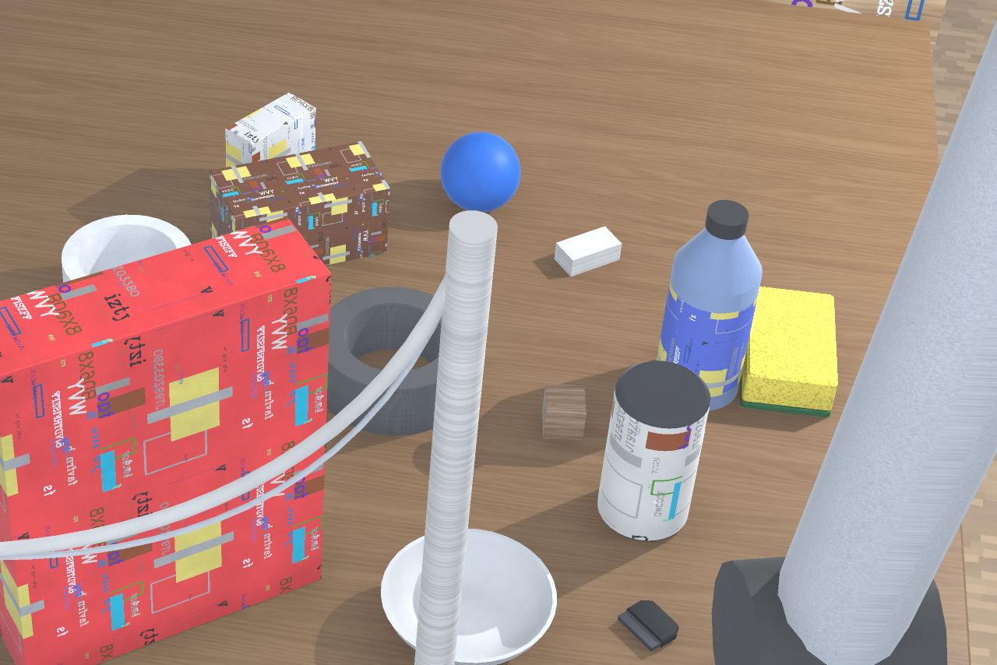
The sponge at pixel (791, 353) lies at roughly 164 cm from the camera.
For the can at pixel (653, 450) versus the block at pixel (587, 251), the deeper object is the block.
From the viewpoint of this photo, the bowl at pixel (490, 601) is 147 cm away.
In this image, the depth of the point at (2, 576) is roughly 135 cm.
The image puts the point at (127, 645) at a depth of 141 cm.
